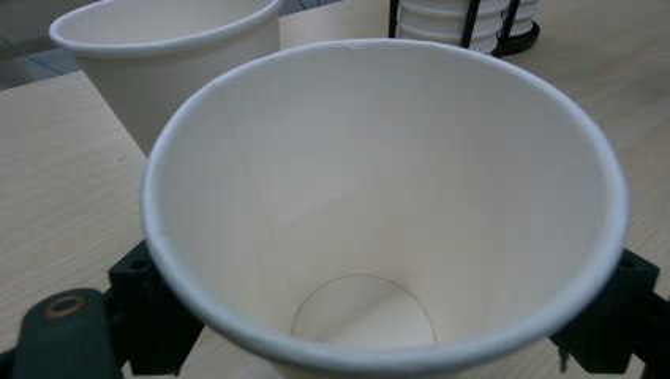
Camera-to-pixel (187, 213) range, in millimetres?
Approx. 66 mm.
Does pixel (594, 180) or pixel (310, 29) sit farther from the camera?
Pixel (310, 29).
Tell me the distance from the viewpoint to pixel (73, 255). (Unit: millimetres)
Approx. 184 mm.
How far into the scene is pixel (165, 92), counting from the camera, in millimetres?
Approx. 118 mm.
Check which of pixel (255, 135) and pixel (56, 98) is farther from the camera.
Pixel (56, 98).
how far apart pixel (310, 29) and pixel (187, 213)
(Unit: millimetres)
Approx. 383 mm.
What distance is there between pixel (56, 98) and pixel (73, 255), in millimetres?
Approx. 204 mm.
